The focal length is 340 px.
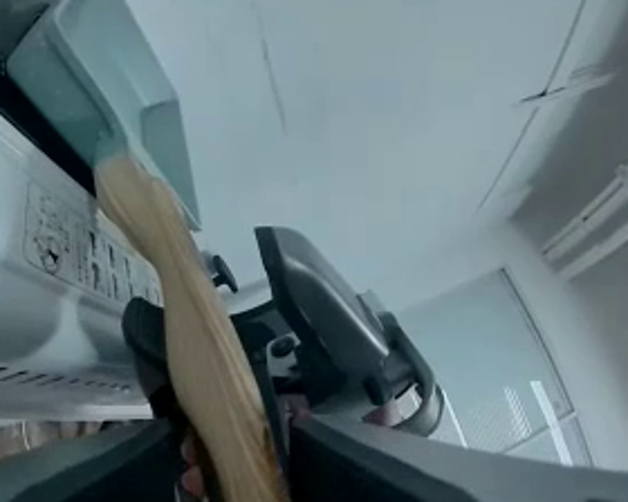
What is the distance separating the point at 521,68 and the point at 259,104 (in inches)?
38.30

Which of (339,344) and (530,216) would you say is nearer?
(339,344)

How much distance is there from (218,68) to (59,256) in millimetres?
687

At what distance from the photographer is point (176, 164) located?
0.872 feet

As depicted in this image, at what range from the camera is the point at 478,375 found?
210.7 cm

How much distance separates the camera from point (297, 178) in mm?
1092

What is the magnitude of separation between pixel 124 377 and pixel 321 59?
809 mm

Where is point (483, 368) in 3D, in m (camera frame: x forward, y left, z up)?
(2.120, -1.116, -0.742)

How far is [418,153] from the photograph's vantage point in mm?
1268

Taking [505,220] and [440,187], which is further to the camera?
[505,220]

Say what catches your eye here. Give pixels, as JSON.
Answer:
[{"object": "wooden handle", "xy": [178, 290]}]

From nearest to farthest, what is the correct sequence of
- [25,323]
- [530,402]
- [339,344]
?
[25,323], [339,344], [530,402]

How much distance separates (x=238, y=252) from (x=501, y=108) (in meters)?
1.18

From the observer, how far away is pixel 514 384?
81.34 inches

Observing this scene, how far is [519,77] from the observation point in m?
1.13

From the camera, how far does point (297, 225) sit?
52.32 inches

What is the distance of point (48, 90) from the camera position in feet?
0.38

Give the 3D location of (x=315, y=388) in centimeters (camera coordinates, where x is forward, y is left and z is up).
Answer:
(13.3, -0.2, -5.6)
